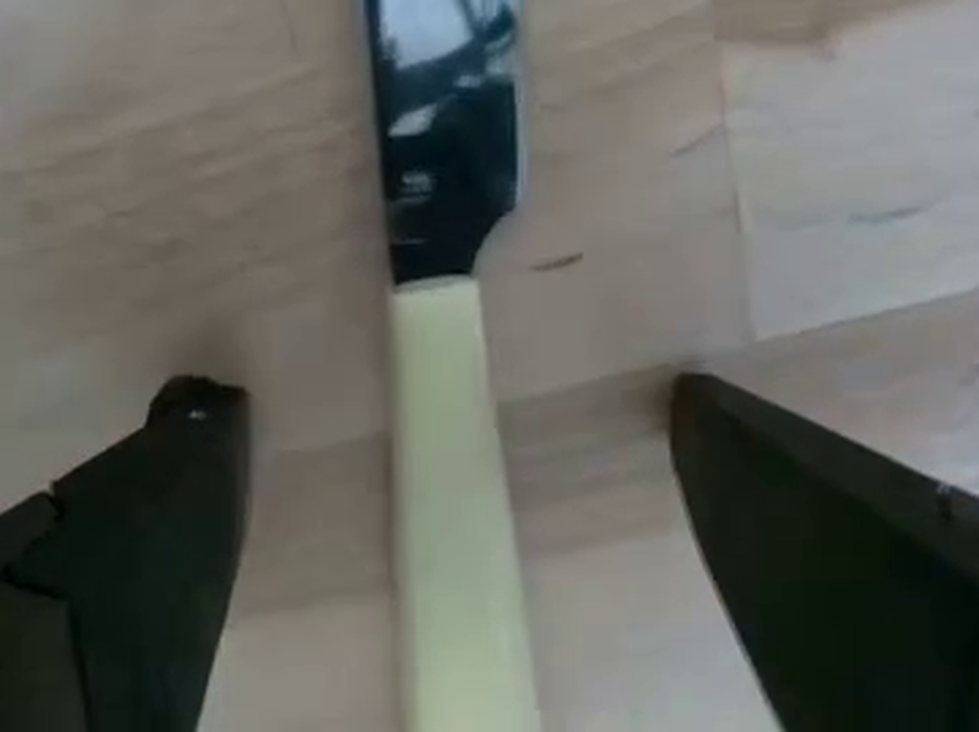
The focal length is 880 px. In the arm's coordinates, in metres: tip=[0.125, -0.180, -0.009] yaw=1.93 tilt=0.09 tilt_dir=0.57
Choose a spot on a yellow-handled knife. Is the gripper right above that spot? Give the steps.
Yellow-handled knife: pixel (448, 489)
Going straight down, the gripper lands at: (454, 405)
Gap right in the image ≈ -0.001 m
Gap up in the image ≈ -0.010 m
Image right, in the arm's axes = (cos(yaw), sin(yaw)) = (cos(1.93), sin(1.93)) = (-0.352, 0.936)
Image up, in the arm's axes = (-sin(yaw), cos(yaw)) = (-0.936, -0.352)
Move = gap right × image right + gap up × image up = -0.001 × (-0.352, 0.936) + (-0.010) × (-0.936, -0.352) = (0.010, 0.003) m
New position = tip + move = (0.125, -0.180) + (0.010, 0.003) = (0.135, -0.177) m
Length of the move = √(0.010² + 0.003²) = 0.010 m
Lined up (within 0.02 m)? 0.010 < 0.02, so yes
